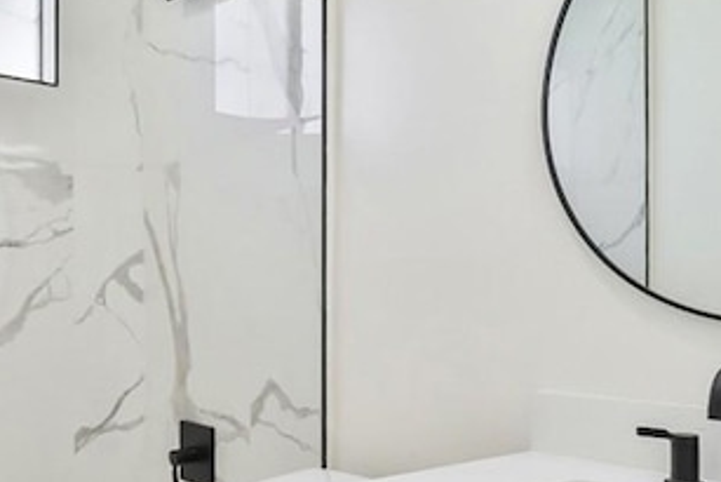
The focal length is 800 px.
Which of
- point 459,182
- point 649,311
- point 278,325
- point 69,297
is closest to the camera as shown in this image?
point 649,311

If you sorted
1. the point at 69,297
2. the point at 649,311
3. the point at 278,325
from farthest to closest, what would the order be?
the point at 69,297 → the point at 278,325 → the point at 649,311

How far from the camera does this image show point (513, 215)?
1.55m

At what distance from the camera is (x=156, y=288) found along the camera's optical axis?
2574 mm

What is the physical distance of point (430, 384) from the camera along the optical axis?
5.44ft

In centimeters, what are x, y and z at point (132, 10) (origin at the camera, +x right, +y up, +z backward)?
(-76, 75, -267)

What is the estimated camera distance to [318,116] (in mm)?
1972

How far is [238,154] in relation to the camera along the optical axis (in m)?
2.25

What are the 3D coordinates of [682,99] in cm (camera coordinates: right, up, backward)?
(50, 22, -137)

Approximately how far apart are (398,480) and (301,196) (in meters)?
0.98

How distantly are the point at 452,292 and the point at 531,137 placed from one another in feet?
1.09

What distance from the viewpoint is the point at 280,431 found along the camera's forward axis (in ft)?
6.59

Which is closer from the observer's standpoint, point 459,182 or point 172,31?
point 459,182

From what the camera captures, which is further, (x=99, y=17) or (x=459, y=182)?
(x=99, y=17)

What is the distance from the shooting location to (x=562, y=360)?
4.71 ft

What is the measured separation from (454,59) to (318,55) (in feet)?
1.41

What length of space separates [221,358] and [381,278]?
2.27 feet

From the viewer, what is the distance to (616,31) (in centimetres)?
144

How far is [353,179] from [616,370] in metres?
0.76

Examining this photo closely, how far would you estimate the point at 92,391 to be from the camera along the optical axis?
249 centimetres

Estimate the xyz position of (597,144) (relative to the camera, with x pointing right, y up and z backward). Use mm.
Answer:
(398, 159, -1446)

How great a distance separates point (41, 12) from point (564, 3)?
1.74 m
